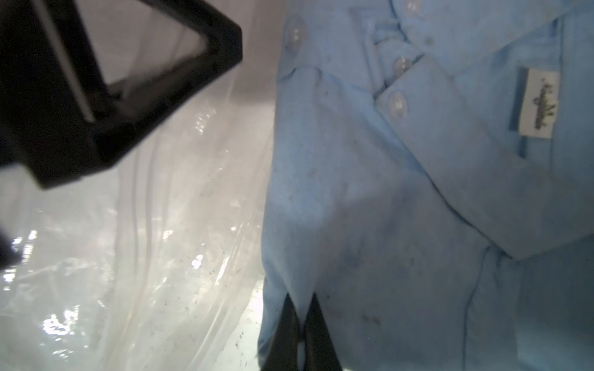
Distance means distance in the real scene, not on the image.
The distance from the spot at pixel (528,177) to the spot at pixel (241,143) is 15.9 centimetres.
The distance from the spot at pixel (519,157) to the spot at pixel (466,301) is 7.6 centimetres.
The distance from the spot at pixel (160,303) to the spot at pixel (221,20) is 16.4 centimetres.
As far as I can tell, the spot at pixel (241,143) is 14.1 centimetres from the camera.
